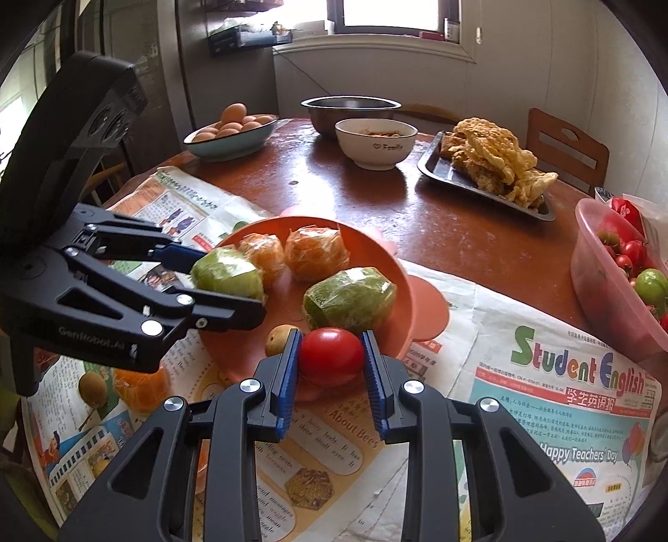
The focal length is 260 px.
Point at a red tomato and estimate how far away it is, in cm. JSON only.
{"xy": [332, 350], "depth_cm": 10.3}
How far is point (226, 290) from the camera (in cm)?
13.0
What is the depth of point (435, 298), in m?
0.149
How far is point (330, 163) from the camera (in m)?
0.355
